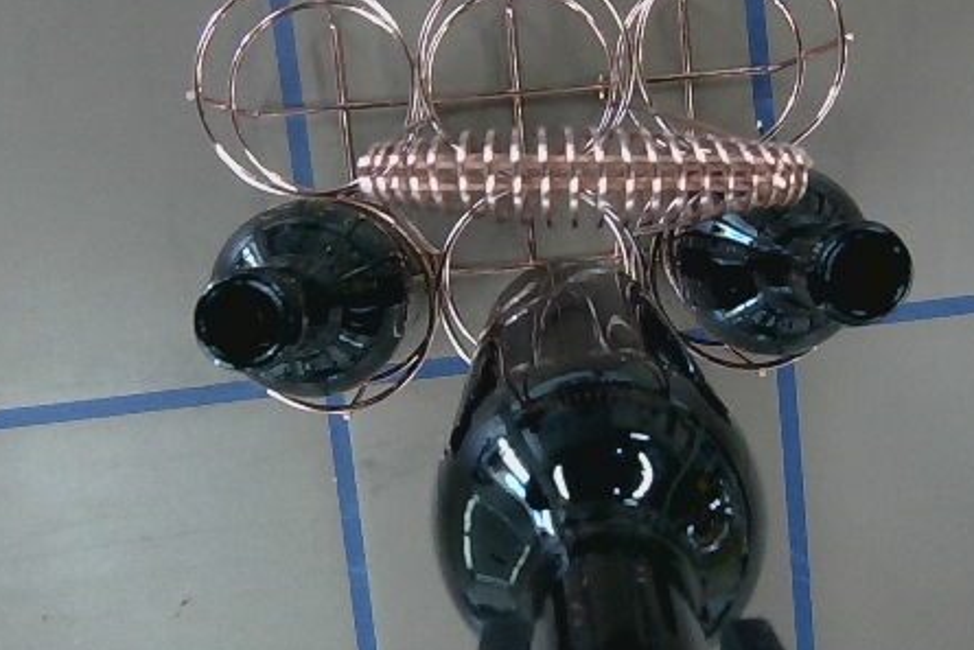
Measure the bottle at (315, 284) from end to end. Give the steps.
True span ≈ 7.3 cm
Endpoints: (267, 387), (354, 204)
Apparent span = sqrt((354 - 267)^2 + (387 - 204)^2) = 203 px
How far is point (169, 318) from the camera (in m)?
0.517
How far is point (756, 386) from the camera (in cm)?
54.0
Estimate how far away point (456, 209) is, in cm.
20.0
